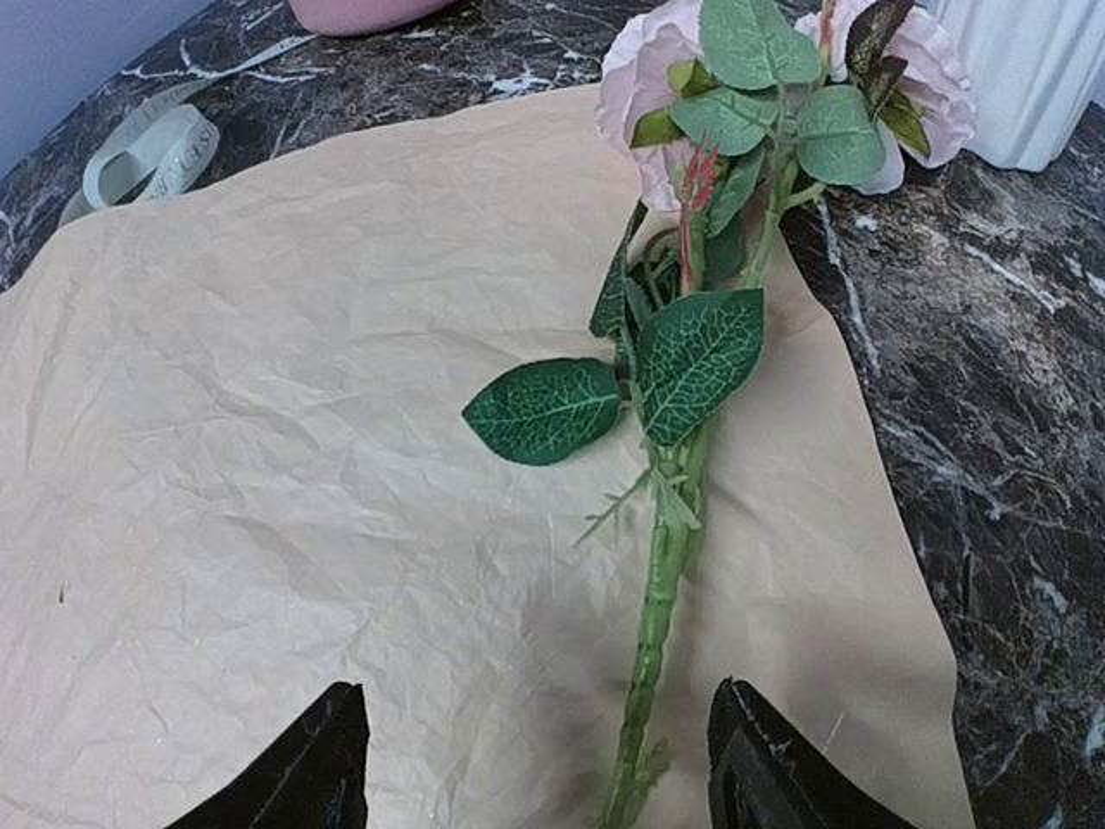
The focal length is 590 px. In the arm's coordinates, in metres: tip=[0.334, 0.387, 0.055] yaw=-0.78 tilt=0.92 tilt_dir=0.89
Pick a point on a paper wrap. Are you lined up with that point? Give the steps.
Paper wrap: pixel (254, 508)
Where the gripper would land if lowered straight down: (559, 710)
Offset right in the image ≈ -0.091 m
Offset up in the image ≈ 0.052 m
Image right, in the arm's axes = (cos(yaw), sin(yaw)) = (cos(-0.78), sin(-0.78)) = (0.711, -0.703)
Image up, in the arm's axes = (-sin(yaw), cos(yaw)) = (0.703, 0.711)
Move = offset right × image right + offset up × image up = -0.091 × (0.711, -0.703) + 0.052 × (0.703, 0.711) = (-0.028, 0.101) m
New position = tip + move = (0.334, 0.387) + (-0.028, 0.101) = (0.306, 0.488) m
Distance to move = √((-0.028)² + 0.101²) = 0.105 m
Lined up (within 0.02 m)? 0.105 ≥ 0.02, so no
